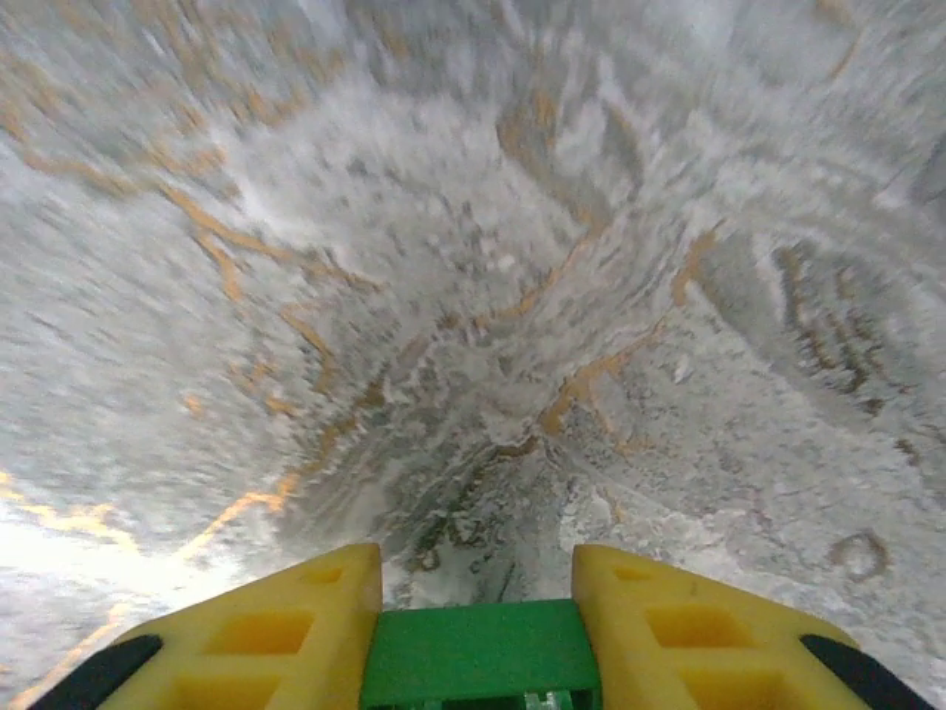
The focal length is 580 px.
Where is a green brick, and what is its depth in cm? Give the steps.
Position in the image: (473, 651)
Endpoints: (370, 654), (593, 654)
Size in the image = 593 - 370 = 223 px
Actual size ≈ 3.1 cm
Distance from the camera = focal length × actual size / size in the image = 580 × 3.1 / 223 = 8.1 cm
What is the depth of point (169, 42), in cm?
8.3
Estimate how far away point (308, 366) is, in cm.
9.6
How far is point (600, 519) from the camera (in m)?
0.110
